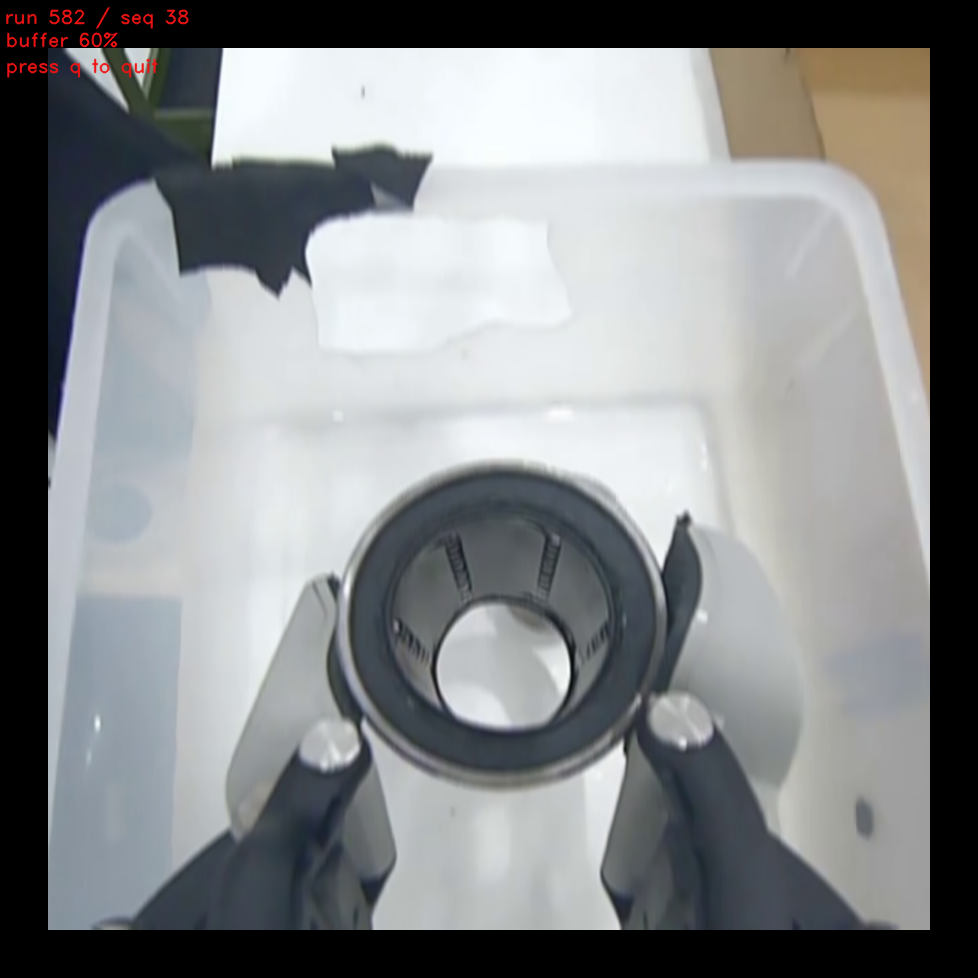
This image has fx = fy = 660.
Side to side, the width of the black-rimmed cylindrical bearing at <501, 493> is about 51 millimeters.
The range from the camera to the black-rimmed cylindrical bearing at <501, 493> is 111 millimeters.
